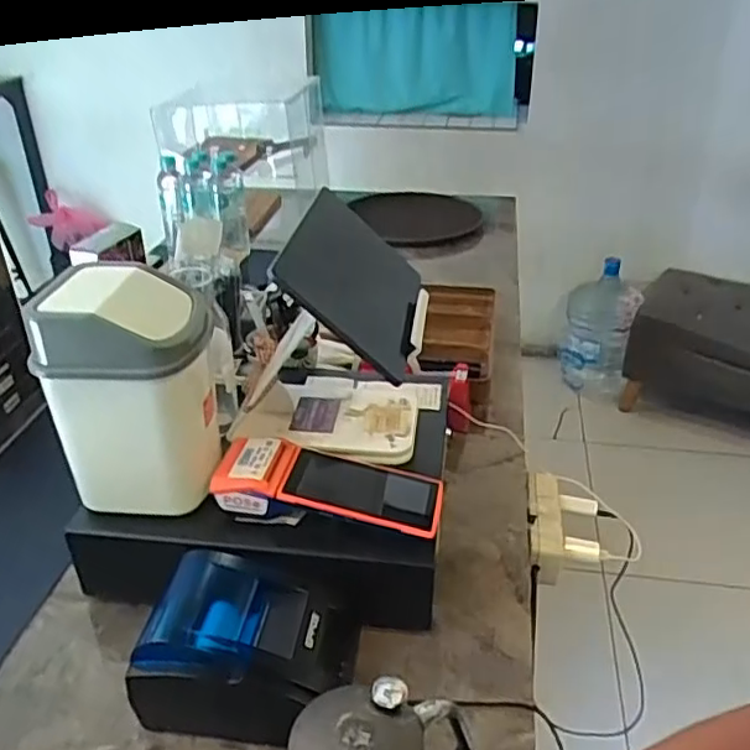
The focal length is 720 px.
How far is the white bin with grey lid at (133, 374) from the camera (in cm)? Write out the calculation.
Endpoints: (121, 262), (121, 514)
Physical span ≈ 23.6 cm
Apparent span = 514 − 262 = 252 px
Depth = focal length × physical span ÷ apparent span = 720 × 23.6 ÷ 252 = 67.4 cm
